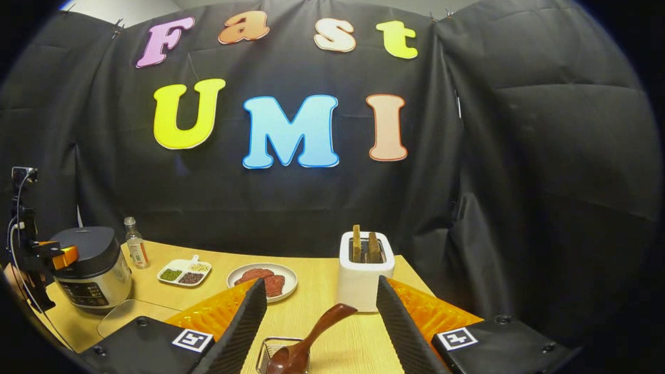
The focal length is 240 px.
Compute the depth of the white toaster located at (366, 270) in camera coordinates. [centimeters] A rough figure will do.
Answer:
43 cm
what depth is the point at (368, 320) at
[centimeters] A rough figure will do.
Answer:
43 cm
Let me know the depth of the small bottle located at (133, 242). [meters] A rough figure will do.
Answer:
0.50 m
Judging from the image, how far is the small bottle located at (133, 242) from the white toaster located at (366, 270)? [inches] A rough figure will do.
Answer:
28 in
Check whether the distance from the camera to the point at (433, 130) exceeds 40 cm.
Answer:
Yes
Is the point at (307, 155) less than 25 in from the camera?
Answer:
No
